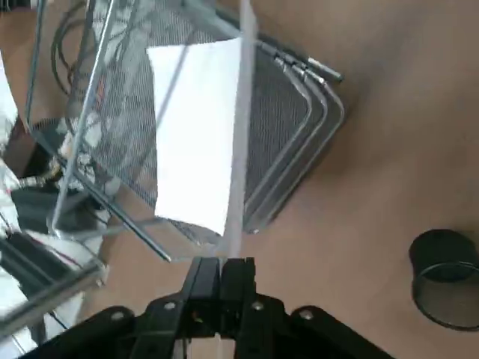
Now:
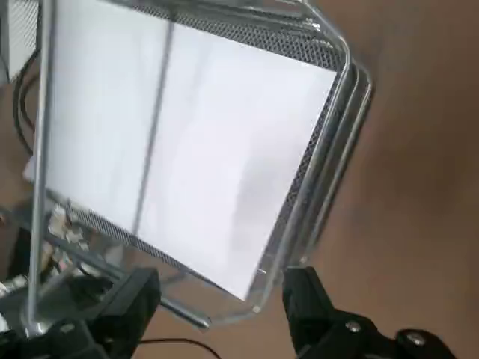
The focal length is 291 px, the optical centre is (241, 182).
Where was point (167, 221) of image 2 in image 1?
[158, 180]
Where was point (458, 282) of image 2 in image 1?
[363, 277]
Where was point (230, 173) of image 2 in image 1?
[210, 162]
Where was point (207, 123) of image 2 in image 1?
[202, 120]
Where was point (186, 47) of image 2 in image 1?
[199, 58]
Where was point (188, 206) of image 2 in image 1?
[175, 174]
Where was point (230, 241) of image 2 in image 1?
[199, 208]
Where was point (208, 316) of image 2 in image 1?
[171, 254]
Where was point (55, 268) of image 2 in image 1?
[61, 179]
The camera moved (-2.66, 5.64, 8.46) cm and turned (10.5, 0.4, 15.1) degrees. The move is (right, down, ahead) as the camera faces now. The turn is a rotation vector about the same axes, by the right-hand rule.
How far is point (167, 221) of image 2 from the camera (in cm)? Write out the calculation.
In image 1: (158, 180)
Lens distortion: small
Corrected for the turn = (158, 180) rotated by (-10.5, -0.4, -15.1) degrees = (163, 256)
Disparity in y = 256 - 221 = 35 px
Pixels from centre = 256 - 182 = 74 px
Depth = (focal length * move down - pixels from centre * move ahead) / disparity = (291 * 5.64 - 74 * 8.46) / 35 = (1641.24 - 626.04) / 35 = 1015.2 / 35 = 29.0 cm
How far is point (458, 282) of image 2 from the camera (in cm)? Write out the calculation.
In image 1: (363, 277)
Lens distortion: small
Corrected for the turn = (363, 277) rotated by (-10.5, -0.4, -15.1) degrees = (398, 301)
Disparity in x = 398 - 458 = -60 px
Pixels from centre = 398 - 241 = 157 px
Depth = (focal length * move right - pixels from centre * move ahead) / disparity = (291 * (-2.66) - 157 * 8.46) / (-60) = (-774.06 - 1328.22) / (-60) = -2102.28 / (-60) = 35.0 cm
